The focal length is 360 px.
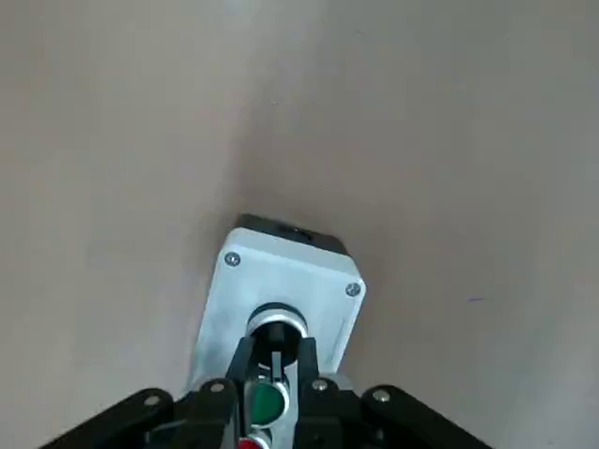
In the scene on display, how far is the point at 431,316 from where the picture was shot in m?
0.249

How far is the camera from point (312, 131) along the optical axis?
213 mm

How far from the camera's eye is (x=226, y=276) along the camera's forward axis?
16.2 centimetres

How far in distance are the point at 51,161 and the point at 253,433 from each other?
188 millimetres

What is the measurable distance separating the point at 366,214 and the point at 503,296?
0.376ft

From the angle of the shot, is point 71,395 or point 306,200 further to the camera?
point 71,395

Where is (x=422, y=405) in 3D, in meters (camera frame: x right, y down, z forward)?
(0.033, 0.049, 0.098)

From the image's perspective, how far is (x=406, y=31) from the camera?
202 millimetres

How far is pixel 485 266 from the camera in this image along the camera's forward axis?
0.241 meters

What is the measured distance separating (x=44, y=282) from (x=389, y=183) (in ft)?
0.744

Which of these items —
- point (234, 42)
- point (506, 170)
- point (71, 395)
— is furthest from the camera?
point (71, 395)

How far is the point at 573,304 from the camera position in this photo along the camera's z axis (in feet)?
0.826

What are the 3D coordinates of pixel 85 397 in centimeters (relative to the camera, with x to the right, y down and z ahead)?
(-15.0, 11.9, 25.1)

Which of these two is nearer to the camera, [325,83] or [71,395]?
[325,83]

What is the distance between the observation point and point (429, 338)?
253mm

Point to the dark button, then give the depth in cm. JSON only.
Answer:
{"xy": [275, 325], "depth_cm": 15.9}

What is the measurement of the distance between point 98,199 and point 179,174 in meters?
0.051

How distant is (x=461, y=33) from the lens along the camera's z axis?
0.204 metres
